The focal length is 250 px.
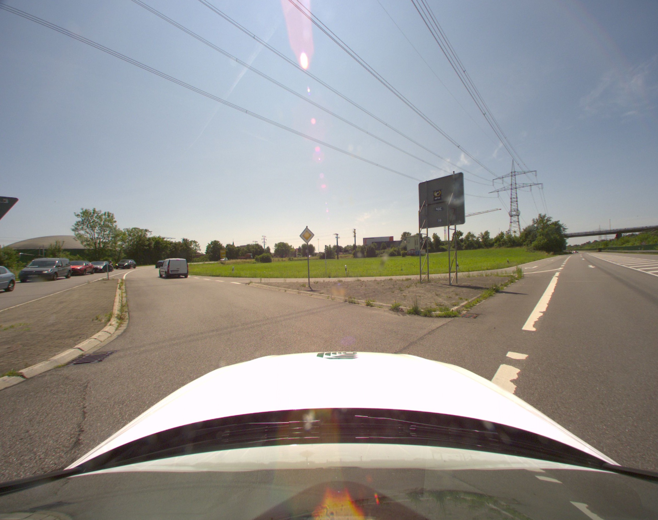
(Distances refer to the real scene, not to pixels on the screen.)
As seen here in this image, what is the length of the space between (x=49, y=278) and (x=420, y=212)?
91.8ft

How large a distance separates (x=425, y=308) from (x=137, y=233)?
6862cm

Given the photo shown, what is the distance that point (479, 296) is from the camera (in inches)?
338

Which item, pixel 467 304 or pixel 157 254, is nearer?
pixel 467 304

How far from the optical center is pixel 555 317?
5642 millimetres

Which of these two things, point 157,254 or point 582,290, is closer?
point 582,290

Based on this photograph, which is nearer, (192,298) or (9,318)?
(9,318)

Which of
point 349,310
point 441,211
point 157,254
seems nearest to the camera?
point 349,310

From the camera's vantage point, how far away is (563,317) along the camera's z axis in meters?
5.59

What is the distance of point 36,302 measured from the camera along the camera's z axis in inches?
376

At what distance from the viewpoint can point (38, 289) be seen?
14.6 m

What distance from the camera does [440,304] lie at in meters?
7.28

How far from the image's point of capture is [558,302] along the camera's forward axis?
7.35 metres

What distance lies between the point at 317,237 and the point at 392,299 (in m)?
5.60

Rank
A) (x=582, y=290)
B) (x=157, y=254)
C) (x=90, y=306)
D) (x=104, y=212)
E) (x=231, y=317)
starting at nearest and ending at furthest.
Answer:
(x=231, y=317)
(x=90, y=306)
(x=582, y=290)
(x=104, y=212)
(x=157, y=254)

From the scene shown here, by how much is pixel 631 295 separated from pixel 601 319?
4.25 meters

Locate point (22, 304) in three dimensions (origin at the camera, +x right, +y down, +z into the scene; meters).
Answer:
(-12.13, 1.77, 9.61)

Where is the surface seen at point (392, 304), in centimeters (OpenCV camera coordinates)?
(175, 135, 729)

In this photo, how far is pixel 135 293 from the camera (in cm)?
1226

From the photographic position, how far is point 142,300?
993cm

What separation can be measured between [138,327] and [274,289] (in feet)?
22.5

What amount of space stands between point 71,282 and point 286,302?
20.6 meters

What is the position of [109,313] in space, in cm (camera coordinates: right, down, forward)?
(-647, 155, 710)
